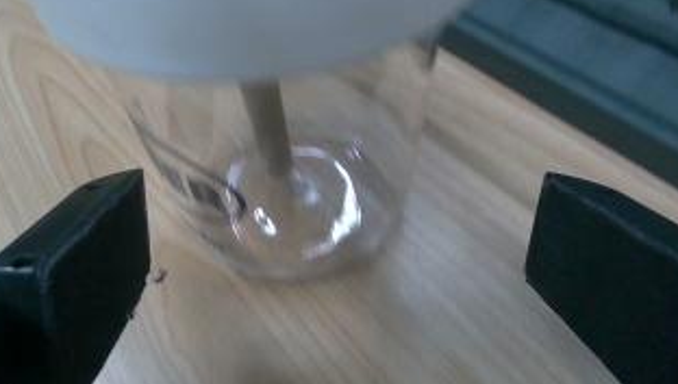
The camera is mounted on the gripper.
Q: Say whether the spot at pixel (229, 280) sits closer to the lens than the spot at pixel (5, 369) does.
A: no
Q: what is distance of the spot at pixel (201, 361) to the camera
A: about 12.7 cm
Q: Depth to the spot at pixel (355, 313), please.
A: about 13.6 cm
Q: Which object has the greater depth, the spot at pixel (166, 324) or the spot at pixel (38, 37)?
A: the spot at pixel (38, 37)
